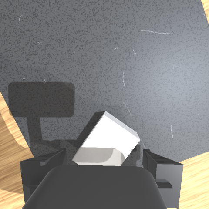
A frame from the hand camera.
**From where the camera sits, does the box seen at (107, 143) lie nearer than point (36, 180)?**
no

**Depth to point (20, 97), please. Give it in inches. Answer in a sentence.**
From the viewpoint of this photo, point (20, 97) is 6.5 inches away.

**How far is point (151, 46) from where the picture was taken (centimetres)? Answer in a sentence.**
Point (151, 46) lies at roughly 14.3 centimetres from the camera.

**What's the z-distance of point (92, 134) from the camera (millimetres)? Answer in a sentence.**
The camera is separated from point (92, 134) by 134 millimetres.

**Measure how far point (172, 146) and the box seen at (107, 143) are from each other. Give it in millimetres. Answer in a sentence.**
Going straight from point (172, 146) to the box seen at (107, 143) covers 88 millimetres.

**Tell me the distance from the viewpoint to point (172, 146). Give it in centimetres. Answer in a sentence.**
Measured from the camera, point (172, 146) is 15.4 centimetres away.

